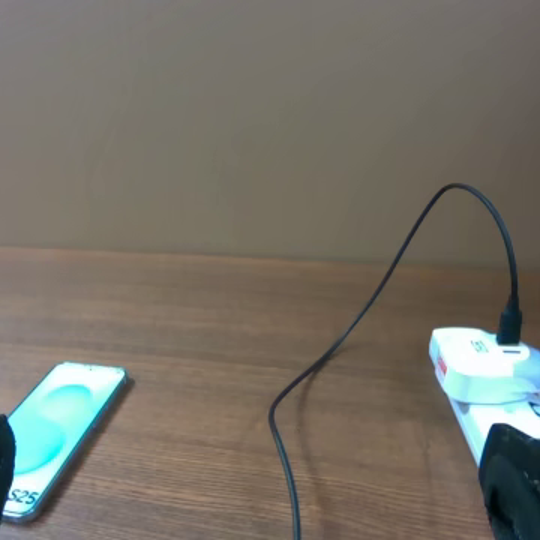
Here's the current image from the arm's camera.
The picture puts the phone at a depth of 0.369 m.
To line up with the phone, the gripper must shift left.
